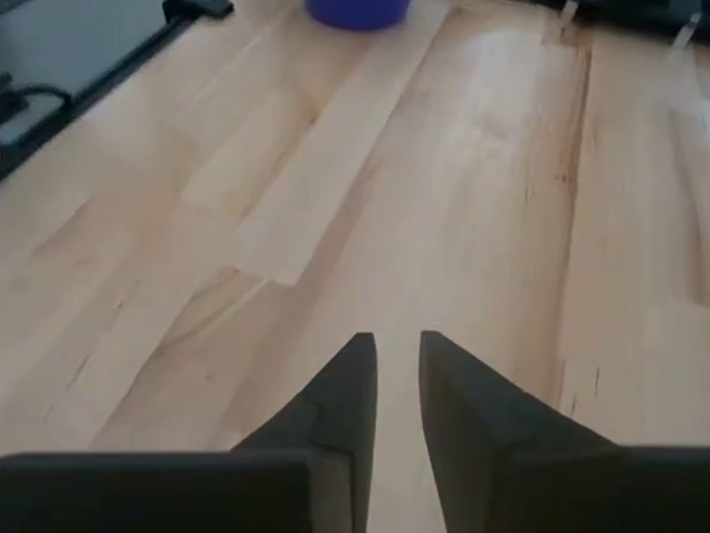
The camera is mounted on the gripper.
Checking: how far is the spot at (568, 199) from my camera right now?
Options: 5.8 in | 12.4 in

12.4 in

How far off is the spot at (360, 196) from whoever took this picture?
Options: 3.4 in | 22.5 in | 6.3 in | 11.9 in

11.9 in

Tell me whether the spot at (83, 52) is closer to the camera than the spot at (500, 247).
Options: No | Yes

No

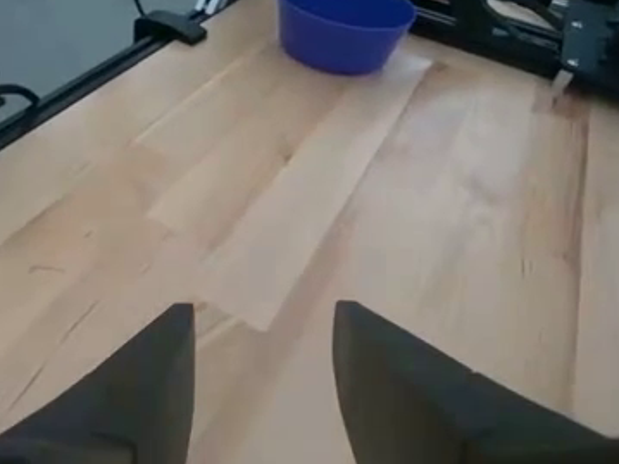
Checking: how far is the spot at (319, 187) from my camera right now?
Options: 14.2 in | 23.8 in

14.2 in

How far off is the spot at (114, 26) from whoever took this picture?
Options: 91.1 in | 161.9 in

91.1 in

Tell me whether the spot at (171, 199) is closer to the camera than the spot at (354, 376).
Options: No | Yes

No

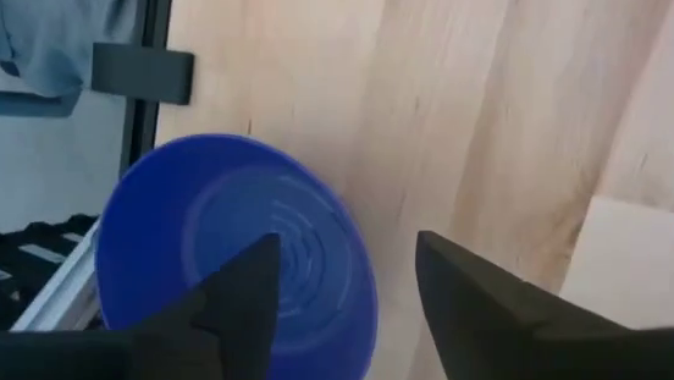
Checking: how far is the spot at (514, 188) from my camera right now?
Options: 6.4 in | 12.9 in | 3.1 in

6.4 in

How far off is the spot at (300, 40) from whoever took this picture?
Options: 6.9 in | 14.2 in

6.9 in

